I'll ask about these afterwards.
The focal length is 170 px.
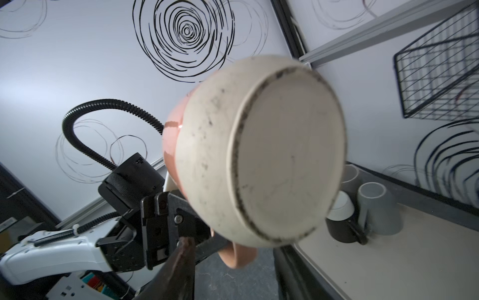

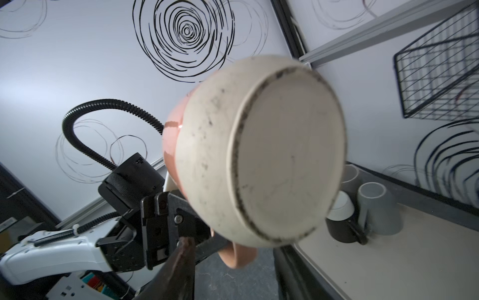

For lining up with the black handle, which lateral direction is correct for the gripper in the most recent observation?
right
